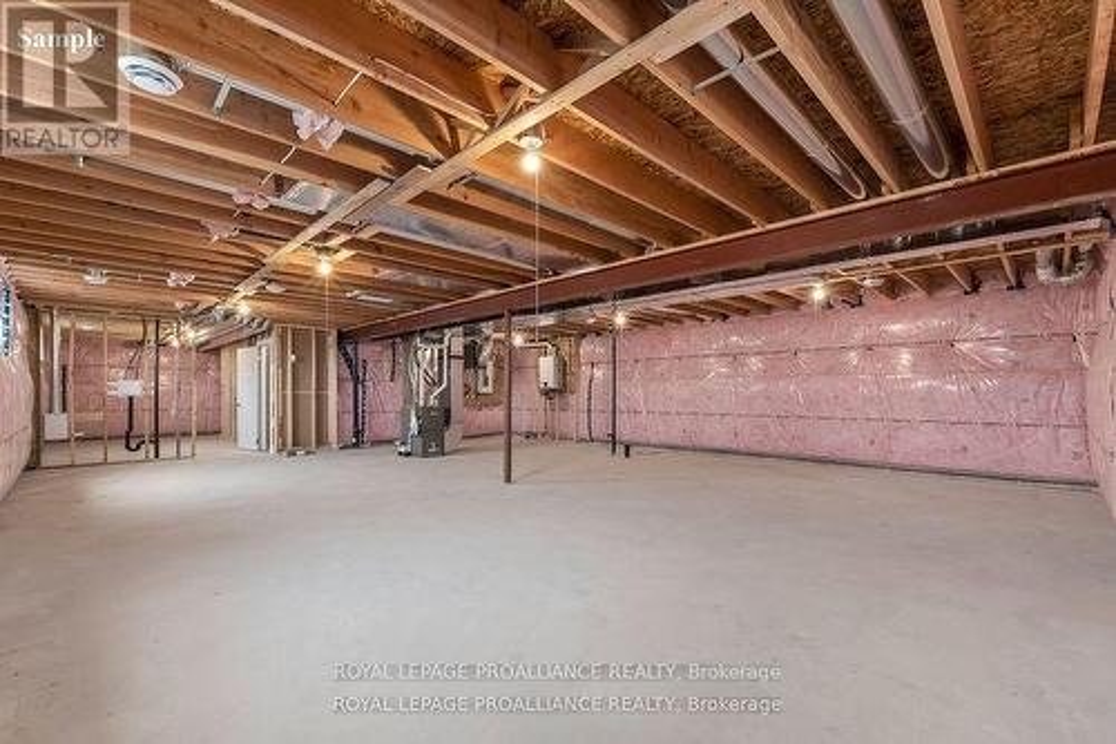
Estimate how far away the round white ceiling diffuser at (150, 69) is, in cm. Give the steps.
Edges: (118, 63), (183, 82)
True size ≈ 25.4 cm
Apparent size = √((183 - 118)² + (82 - 63)²) = 68 px
Focal length ≈ 530 px
Distance from the camera = focal length × true size / apparent size = 530 × 25.4 / 68 = 198.0 cm
